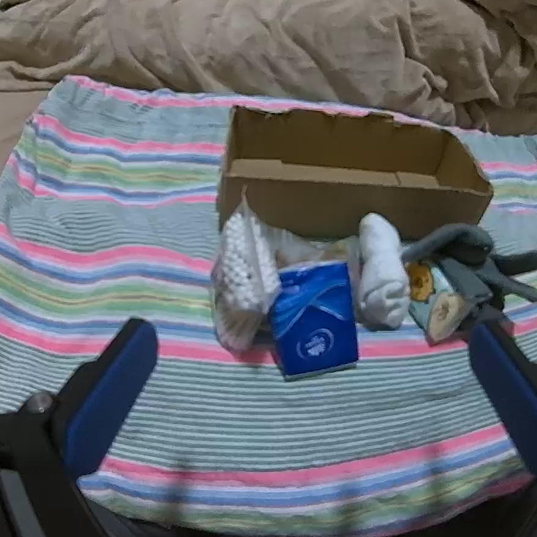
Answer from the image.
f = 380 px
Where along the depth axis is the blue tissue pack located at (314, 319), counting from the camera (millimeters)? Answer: Around 245 millimeters
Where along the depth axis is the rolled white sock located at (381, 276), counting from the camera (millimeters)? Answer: Around 267 millimeters
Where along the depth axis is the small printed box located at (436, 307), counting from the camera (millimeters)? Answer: Around 279 millimeters
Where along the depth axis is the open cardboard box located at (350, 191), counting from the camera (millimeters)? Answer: Around 308 millimeters
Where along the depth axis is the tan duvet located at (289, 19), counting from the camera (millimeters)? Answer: Around 500 millimeters
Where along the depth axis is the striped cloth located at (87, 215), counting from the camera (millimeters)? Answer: Around 307 millimeters
